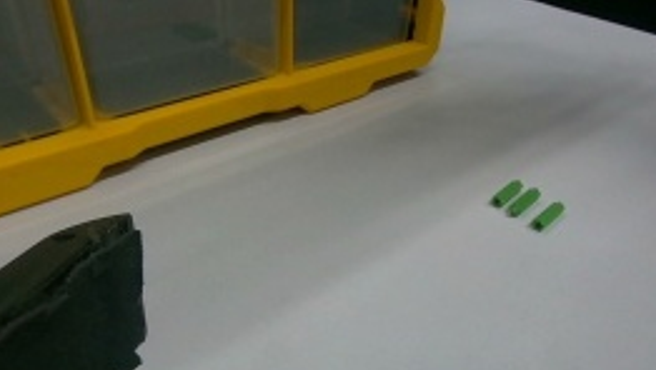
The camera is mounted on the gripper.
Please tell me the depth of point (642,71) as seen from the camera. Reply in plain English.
Point (642,71) appears at a camera distance of 45.8cm.

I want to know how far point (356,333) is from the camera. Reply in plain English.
The range from the camera to point (356,333) is 19.7cm.

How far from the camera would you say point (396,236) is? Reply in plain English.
Point (396,236) is at a depth of 24.8cm.

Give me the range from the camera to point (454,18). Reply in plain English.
Looking through the camera, point (454,18) is about 56.1cm away.

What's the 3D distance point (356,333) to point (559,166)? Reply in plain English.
The segment joining point (356,333) and point (559,166) has a length of 18.3cm.

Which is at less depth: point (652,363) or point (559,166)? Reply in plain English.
Of point (652,363) and point (559,166), the one in front from the camera's view is point (652,363).

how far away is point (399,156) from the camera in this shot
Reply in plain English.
In camera coordinates, point (399,156) has a depth of 31.1cm.

